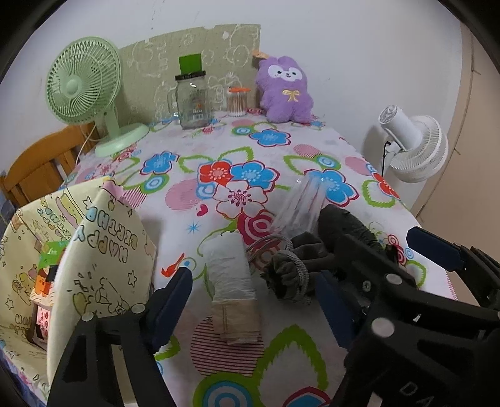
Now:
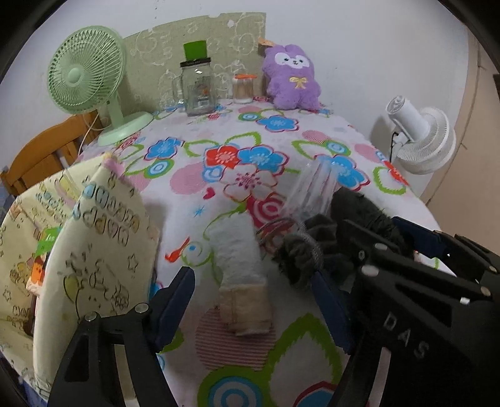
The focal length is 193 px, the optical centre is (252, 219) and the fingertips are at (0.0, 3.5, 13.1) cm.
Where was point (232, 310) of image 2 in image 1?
[223, 321]
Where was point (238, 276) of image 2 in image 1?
[229, 291]
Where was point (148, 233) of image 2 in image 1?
[146, 249]
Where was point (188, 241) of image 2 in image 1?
[183, 257]
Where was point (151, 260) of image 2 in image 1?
[148, 275]
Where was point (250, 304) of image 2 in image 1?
[240, 316]
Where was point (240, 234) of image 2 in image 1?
[231, 252]
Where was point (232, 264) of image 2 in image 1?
[224, 279]
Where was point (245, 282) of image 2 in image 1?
[235, 296]
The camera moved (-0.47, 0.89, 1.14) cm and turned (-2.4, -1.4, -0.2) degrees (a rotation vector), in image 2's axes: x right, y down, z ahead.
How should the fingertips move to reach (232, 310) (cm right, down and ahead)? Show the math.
Same point in image 1: (223, 321)
Lens distortion: too large to triangulate
Depth ≈ 11.8 cm
Right of the camera ≈ -1.3 cm
Down from the camera ≈ 6.1 cm
Offset = (right, down, depth) - fingertips = (-1.3, 6.1, 11.8) - (0.0, 3.5, 13.1) = (-1.3, 2.6, -1.3) cm
Between the fingers? no
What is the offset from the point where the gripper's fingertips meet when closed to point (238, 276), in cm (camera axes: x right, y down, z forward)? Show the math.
Same point in image 1: (229, 291)
Lens distortion: small
Corrected for the turn = (229, 291) rotated by (2.4, 1.4, 0.2) degrees = (234, 282)
Disparity in y = 282 - 276 = 6 px, too small to triangulate
Depth ≈ 12.9 cm
Right of the camera ≈ -0.9 cm
Down from the camera ≈ 4.0 cm
Offset = (right, down, depth) - fingertips = (-0.9, 4.0, 12.9) - (0.0, 3.5, 13.1) = (-0.9, 0.5, -0.2) cm
Between the fingers? yes
